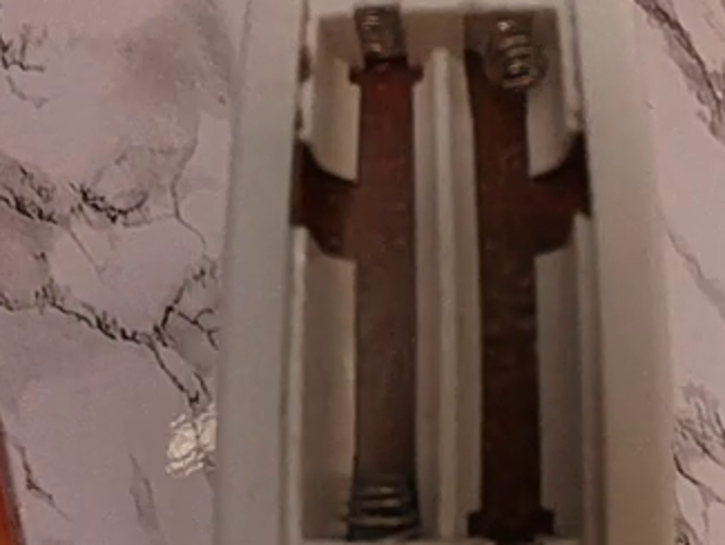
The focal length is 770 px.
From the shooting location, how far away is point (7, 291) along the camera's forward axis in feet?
0.63

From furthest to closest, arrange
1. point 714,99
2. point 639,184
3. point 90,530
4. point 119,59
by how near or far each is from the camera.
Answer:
1. point 714,99
2. point 119,59
3. point 90,530
4. point 639,184

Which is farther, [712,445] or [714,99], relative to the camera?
[714,99]

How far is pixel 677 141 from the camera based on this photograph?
12.00 inches

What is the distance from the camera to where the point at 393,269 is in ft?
0.22

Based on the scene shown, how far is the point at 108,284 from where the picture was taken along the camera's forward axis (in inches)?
7.98

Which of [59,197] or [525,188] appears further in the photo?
[59,197]

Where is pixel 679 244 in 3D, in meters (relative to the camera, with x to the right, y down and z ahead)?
(0.126, -0.013, 0.290)

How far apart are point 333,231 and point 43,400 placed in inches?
5.97

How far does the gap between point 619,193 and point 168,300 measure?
16.6cm

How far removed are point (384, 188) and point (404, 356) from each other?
0.60 inches

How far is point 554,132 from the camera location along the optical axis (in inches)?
2.56

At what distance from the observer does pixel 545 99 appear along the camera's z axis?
0.219 feet

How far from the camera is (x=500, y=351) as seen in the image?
6.2 cm

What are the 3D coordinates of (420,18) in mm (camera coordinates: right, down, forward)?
(5, -23, 69)

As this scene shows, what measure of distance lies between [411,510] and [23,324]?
163 millimetres

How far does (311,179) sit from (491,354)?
0.02m

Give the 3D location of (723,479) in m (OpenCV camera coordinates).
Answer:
(0.142, 0.080, 0.272)

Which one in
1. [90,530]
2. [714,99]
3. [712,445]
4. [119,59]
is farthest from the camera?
[714,99]

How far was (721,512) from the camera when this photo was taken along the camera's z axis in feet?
0.88

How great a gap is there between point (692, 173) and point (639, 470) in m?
0.28

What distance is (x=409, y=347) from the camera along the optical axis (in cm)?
6.3

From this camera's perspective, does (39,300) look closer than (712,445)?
Yes
